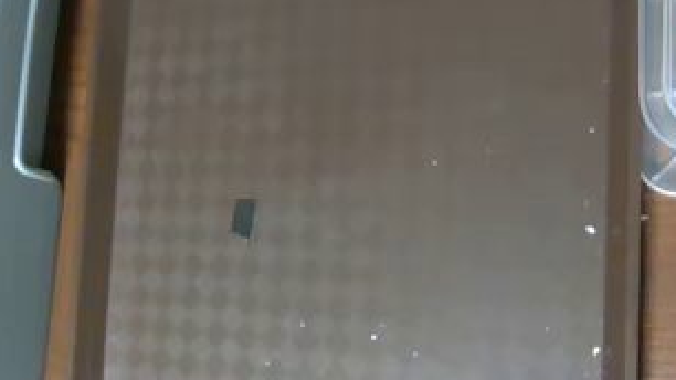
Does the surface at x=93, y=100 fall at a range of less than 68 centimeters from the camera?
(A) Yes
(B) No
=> A
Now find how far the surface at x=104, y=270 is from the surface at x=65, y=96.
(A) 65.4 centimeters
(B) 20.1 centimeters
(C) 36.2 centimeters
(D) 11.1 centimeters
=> D
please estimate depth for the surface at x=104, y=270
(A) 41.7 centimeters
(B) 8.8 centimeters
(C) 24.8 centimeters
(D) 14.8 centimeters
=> A
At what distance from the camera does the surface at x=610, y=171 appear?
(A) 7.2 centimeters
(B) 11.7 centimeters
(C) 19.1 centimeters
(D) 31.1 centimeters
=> D
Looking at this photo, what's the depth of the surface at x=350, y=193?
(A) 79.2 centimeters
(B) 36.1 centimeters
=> B
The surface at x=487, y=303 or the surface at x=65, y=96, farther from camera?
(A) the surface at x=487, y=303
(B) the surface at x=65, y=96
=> B
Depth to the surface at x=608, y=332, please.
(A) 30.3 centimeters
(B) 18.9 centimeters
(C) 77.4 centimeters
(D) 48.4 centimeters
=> A
